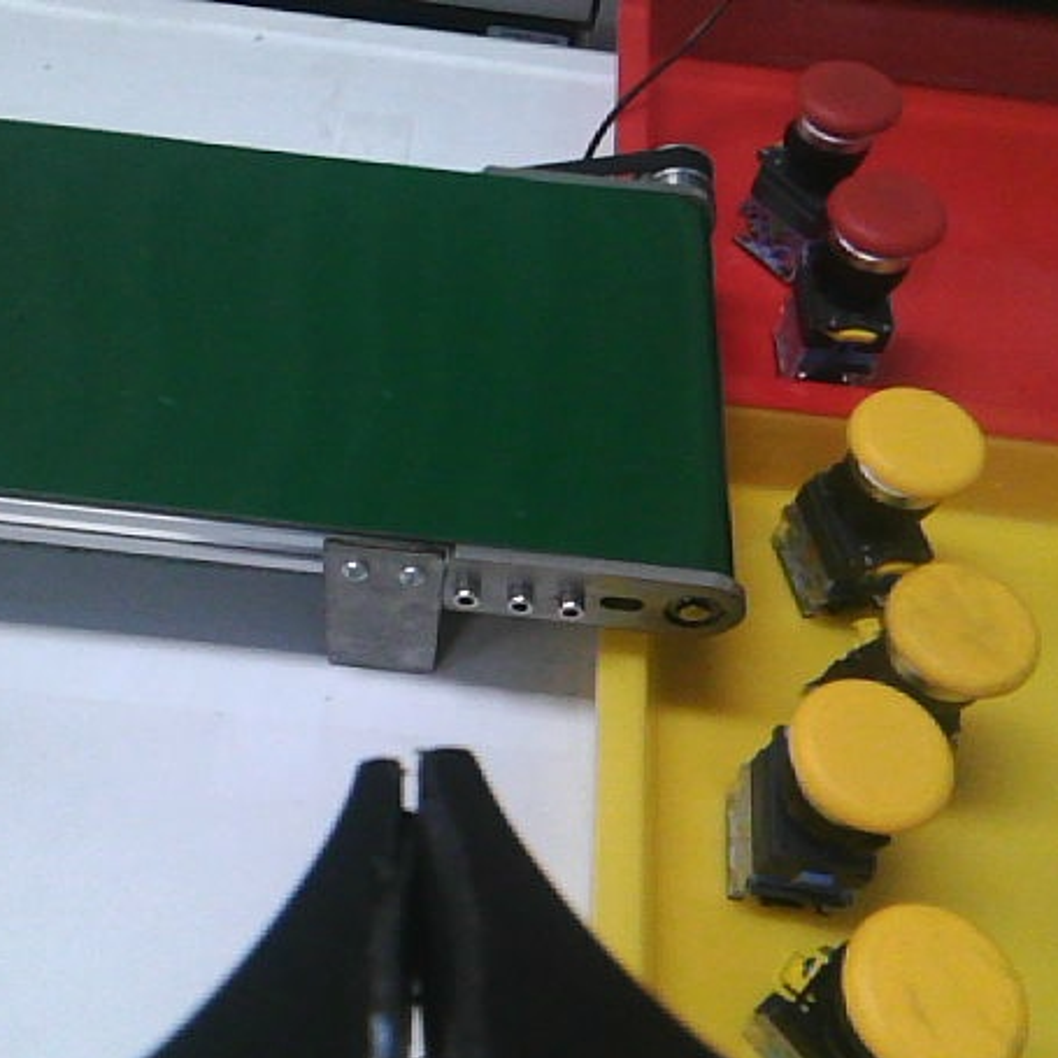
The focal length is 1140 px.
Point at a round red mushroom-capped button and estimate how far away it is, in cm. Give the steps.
Pixel: (887, 215)
Endpoints: (828, 215), (945, 215)
Size in the image = 945 - 828 = 117 px
Physical size ≈ 3.7 cm
Depth = focal length * physical size / size in the image = 1140 * 3.7 / 117 = 36.1 cm
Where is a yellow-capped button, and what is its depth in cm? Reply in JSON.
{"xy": [933, 994], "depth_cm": 24.1}
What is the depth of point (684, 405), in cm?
33.7
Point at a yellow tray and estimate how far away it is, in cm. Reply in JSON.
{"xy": [1047, 842], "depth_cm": 34.0}
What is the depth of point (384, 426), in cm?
32.6
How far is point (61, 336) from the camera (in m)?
0.34
